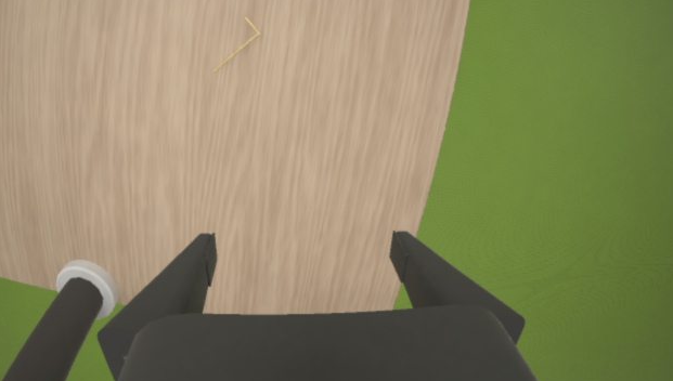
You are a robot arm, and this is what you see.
If I'm looking through this camera, how far away is the hex key near [242, 46] in cm?
37.1cm
I want to know how far the spot at pixel [132, 249] is from the camera. In cm, please.
44.0cm
70cm — is the spot at pixel [505, 206] closer than that to the camera? Yes or no?
no
Check the photo: how much farther is the spot at pixel [609, 371] than the spot at pixel [400, 224] in cm?
135.7cm
Does the spot at pixel [486, 201] appear closer to the camera than the spot at pixel [275, 222] in this picture? Yes or no?
no
